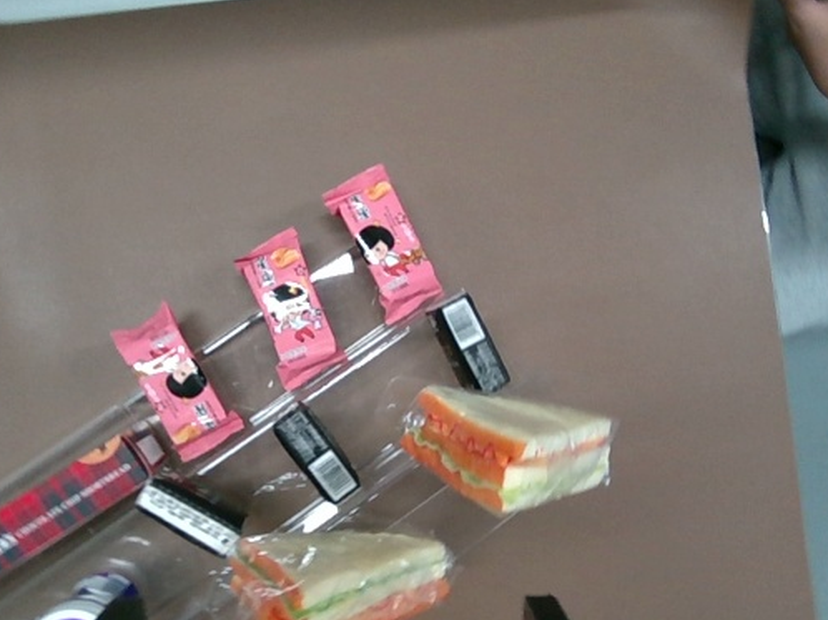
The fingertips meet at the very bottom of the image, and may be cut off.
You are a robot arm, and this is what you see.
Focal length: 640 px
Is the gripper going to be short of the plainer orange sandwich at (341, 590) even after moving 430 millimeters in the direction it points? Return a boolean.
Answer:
False
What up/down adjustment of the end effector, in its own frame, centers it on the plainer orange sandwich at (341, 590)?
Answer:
88 millimeters down
